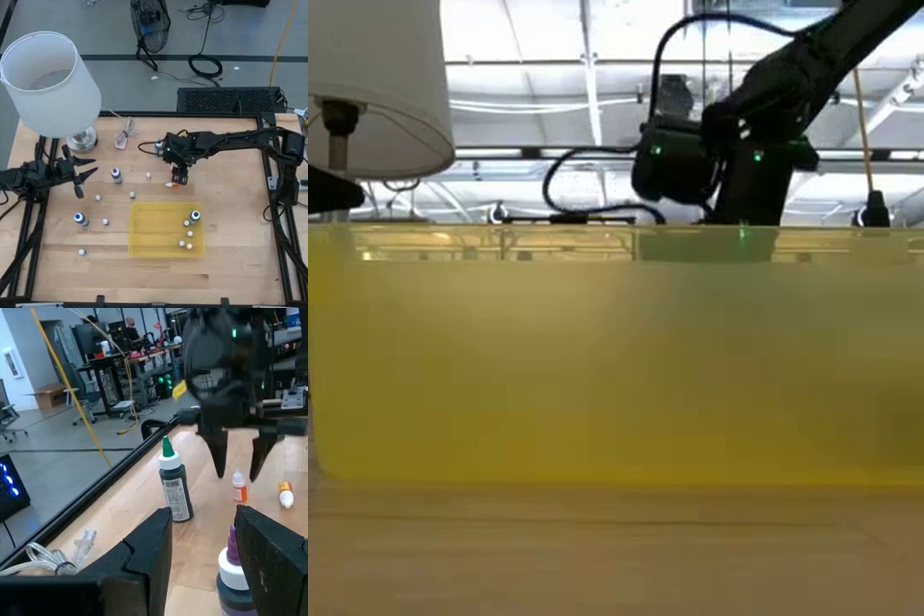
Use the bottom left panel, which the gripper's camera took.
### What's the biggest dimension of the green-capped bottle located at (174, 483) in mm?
121 mm.

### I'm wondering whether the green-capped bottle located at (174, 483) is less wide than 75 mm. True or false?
True.

